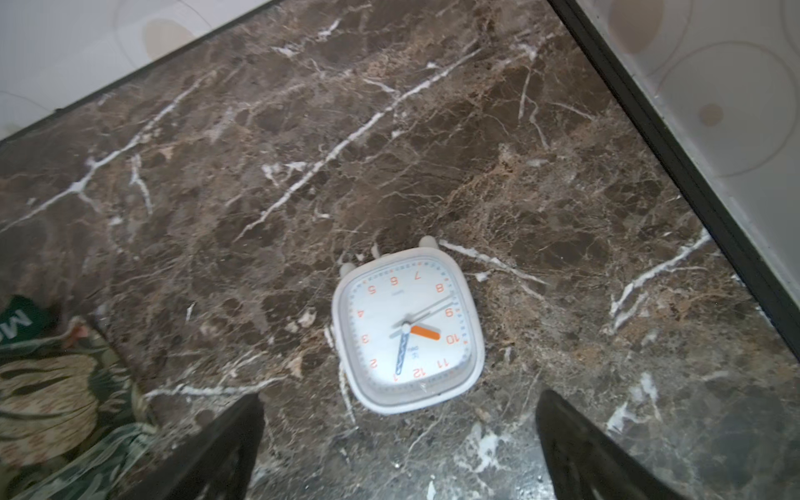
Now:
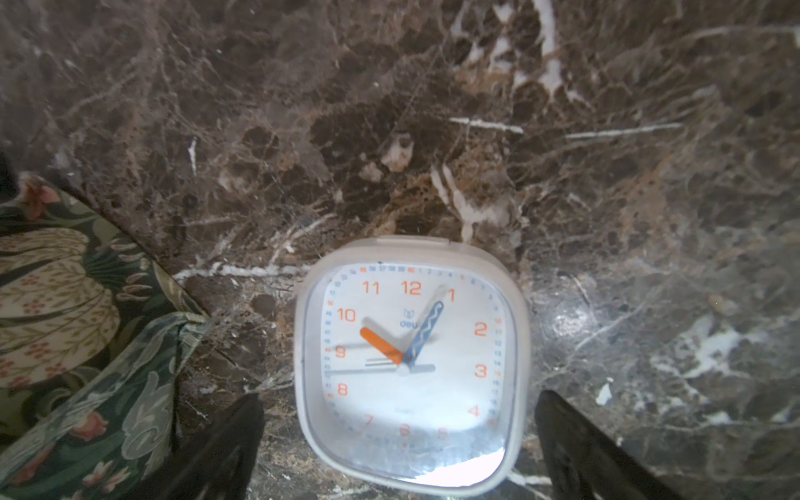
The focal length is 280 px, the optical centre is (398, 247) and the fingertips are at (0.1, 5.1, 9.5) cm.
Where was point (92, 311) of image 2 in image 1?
[80, 415]
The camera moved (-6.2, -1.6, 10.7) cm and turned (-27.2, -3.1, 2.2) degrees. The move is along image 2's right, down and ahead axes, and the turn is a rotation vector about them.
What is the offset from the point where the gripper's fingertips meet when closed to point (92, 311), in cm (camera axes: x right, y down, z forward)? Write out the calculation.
Match in image 1: (80, 415)
Lens distortion: small, but non-square pixels can throw off triangulation
Estimated depth ≈ 14.6 cm
Right of the camera ≈ -16.0 cm
Down from the camera ≈ 3.1 cm
Offset = (right, down, depth) - fingertips = (-16.0, 3.1, 14.6) - (0.1, 5.1, 9.5) = (-16.1, -2.0, 5.1) cm
Would closing now pinch that exact spot? no
